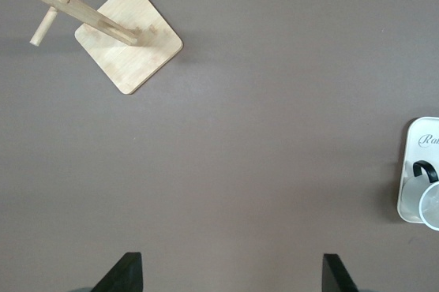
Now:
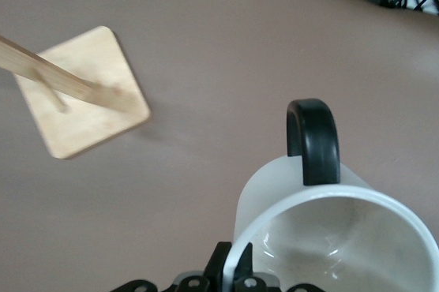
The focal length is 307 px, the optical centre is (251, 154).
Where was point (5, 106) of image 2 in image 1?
[77, 66]
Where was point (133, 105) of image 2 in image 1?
[168, 39]
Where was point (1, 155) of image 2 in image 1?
[87, 102]
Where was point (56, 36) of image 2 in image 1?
[95, 1]
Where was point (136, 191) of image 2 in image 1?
[189, 104]
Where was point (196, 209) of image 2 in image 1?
[236, 106]
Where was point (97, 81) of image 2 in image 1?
[137, 28]
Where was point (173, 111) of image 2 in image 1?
[199, 36]
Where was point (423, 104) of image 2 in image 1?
out of view
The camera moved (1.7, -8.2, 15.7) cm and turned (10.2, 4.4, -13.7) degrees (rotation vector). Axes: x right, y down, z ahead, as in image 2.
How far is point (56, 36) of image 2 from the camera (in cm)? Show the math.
Same point in image 1: (95, 1)
Lens distortion: small
Without the rotation = (95, 1) rotated by (-10.2, -4.4, 13.7) degrees = (112, 27)
Disparity in x = 112 - 56 = 56 px
Pixels from centre = 112 - 251 = -139 px
Depth = (focal length * move right - pixels from centre * move ahead) / disparity = (307 * 1.7 - (-139) * 15.7) / 56 = (521.9 - (-2182.3)) / 56 = 2704.2 / 56 = 48.3 cm
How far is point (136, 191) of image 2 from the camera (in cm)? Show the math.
Same point in image 1: (189, 104)
Lens distortion: small
Without the rotation = (189, 104) rotated by (-10.2, -4.4, 13.7) degrees = (173, 142)
Disparity in y = 142 - 191 = -49 px
Pixels from centre = 142 - 154 = -12 px
Depth = (focal length * move down - pixels from centre * move ahead) / disparity = (307 * (-8.2) - (-12) * 15.7) / (-49) = (-2517.4 - (-188.4)) / (-49) = -2329 / (-49) = 47.5 cm
